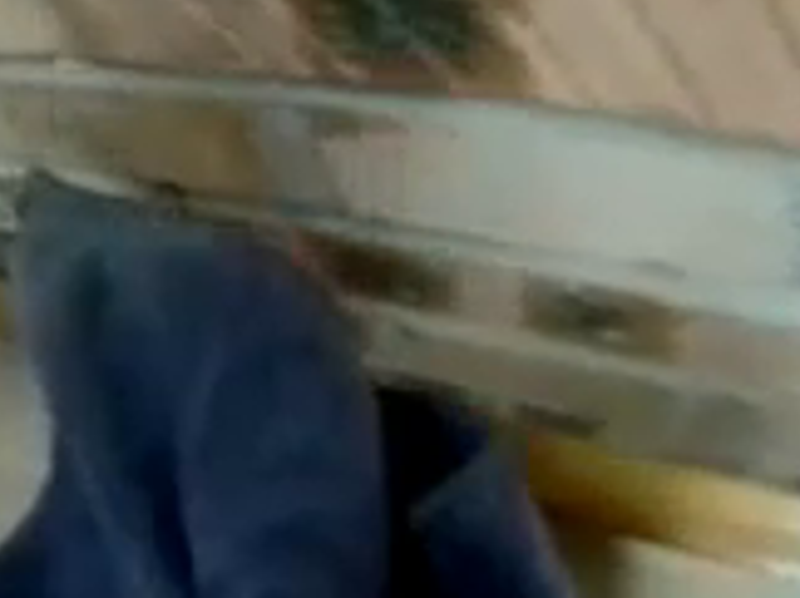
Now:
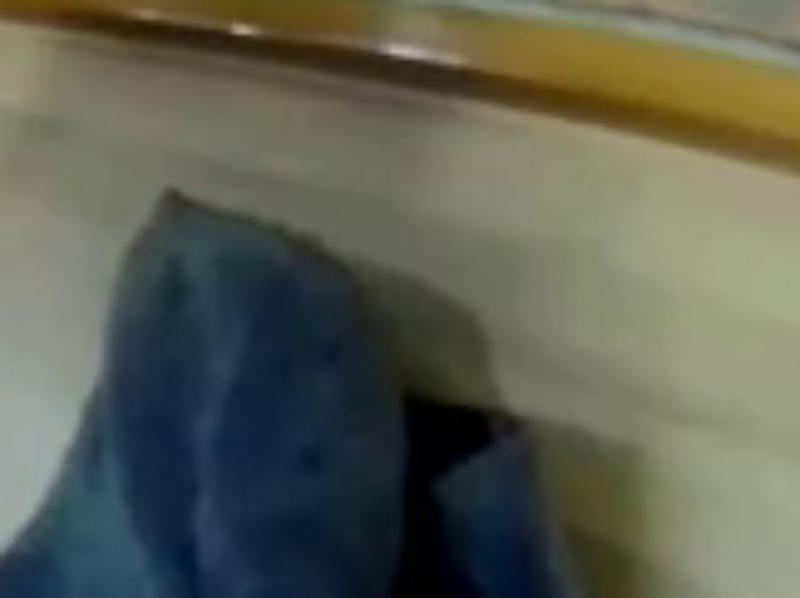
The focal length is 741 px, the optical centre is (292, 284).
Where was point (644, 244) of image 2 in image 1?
out of view
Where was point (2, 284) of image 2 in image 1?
out of view
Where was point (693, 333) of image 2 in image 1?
out of view
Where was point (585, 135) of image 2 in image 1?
out of view
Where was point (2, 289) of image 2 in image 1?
out of view
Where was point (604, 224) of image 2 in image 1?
out of view
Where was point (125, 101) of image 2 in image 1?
out of view
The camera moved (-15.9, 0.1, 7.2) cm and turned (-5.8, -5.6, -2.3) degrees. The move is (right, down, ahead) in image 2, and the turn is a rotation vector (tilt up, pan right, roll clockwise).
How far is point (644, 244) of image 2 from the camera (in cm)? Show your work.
In image 1: out of view, so can't triangulate
Depth by eye ≈ 11.3 cm
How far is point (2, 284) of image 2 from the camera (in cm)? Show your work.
In image 1: out of view, so can't triangulate
Depth by eye ≈ 16.3 cm
